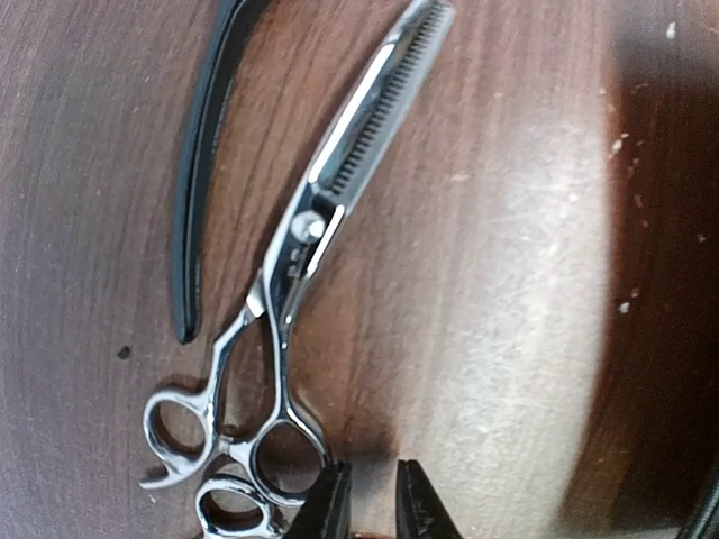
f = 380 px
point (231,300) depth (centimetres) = 9.2
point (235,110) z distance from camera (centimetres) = 8.5
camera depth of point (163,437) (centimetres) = 9.7
